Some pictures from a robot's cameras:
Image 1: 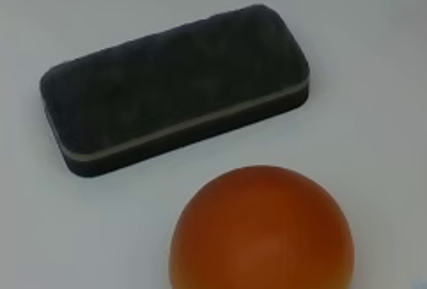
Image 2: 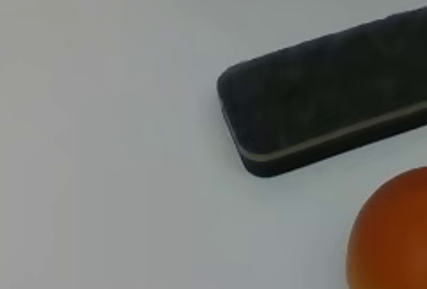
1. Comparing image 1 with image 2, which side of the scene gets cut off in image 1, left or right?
left
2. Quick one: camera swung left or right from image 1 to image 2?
left
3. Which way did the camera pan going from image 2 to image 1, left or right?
right
